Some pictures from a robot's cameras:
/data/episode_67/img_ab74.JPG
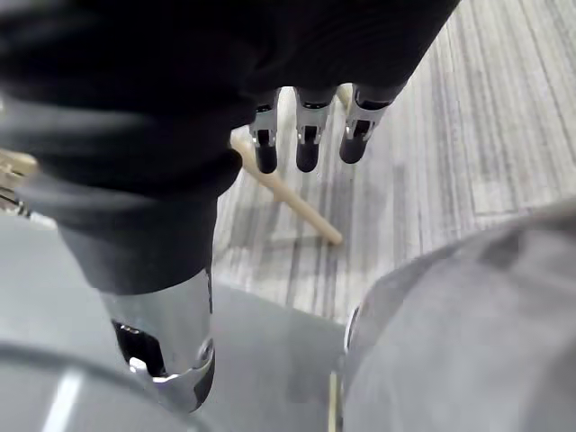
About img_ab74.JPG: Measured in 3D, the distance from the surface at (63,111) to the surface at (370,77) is 78 mm.
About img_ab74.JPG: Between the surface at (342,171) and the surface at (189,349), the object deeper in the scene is the surface at (342,171).
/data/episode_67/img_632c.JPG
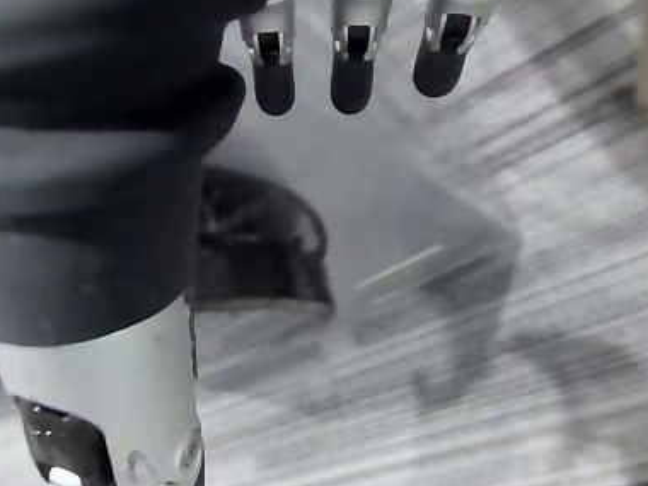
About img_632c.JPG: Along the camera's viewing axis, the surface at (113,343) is 78 mm out.
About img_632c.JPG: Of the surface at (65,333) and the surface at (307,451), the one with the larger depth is the surface at (307,451).
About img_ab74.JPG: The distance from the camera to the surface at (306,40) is 62 mm.
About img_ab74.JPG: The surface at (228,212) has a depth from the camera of 955 mm.
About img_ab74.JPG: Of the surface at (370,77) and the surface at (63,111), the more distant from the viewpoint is the surface at (370,77).
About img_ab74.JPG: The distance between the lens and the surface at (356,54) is 72 mm.
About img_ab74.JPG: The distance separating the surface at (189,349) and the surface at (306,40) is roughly 82 mm.
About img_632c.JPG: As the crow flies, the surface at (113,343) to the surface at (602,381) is 566 mm.
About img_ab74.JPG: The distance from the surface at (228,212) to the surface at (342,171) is 412 mm.
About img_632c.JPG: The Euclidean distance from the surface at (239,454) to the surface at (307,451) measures 116 mm.
